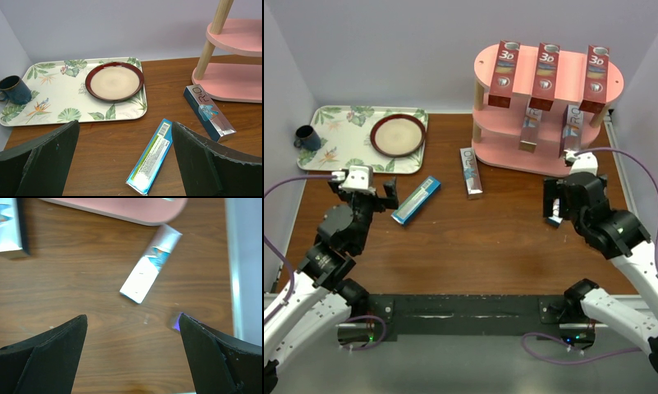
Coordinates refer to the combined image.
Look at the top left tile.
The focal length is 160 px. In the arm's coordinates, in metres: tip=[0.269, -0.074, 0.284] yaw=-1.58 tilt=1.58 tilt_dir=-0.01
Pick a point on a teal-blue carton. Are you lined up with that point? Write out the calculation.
Teal-blue carton: pixel (151, 161)
Spot straight below the gripper: (133, 189)
Offset right in the picture ≈ 0.041 m
Offset up in the picture ≈ 0.055 m
Picture right, in the arm's axes = (cos(yaw), sin(yaw)) = (cos(-1.58), sin(-1.58)) = (-0.009, -1.000)
Picture up, in the arm's axes = (-sin(yaw), cos(yaw)) = (1.000, -0.009)
Move = offset right × picture right + offset up × picture up = 0.041 × (-0.009, -1.000) + 0.055 × (1.000, -0.009) = (0.055, -0.041) m
New position = tip + move = (0.269, -0.074) + (0.055, -0.041) = (0.324, -0.115) m
Length of the move = √(0.055² + (-0.041)²) = 0.069 m
Lined up (within 0.02 m)? 0.069 ≥ 0.02, so no
